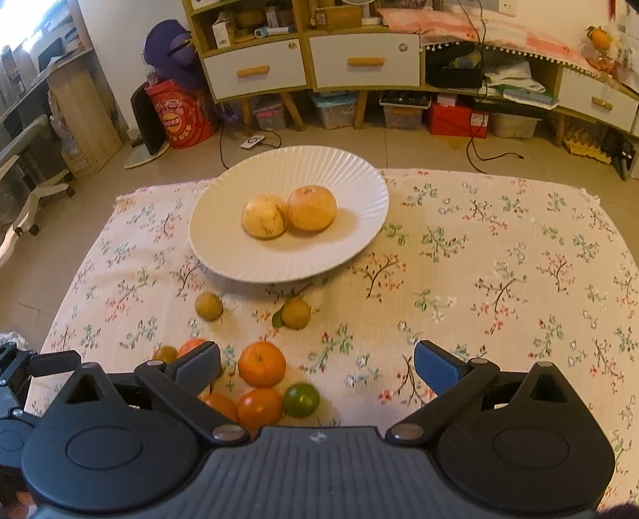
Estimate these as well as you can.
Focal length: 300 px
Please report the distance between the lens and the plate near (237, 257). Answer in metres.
0.287 metres.

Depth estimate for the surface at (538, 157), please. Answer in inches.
35.2 inches.

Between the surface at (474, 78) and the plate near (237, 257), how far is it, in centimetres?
100.6 centimetres.

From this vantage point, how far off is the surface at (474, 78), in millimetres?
799 millimetres.

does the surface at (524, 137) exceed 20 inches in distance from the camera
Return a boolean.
True

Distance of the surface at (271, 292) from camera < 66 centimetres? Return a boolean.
True

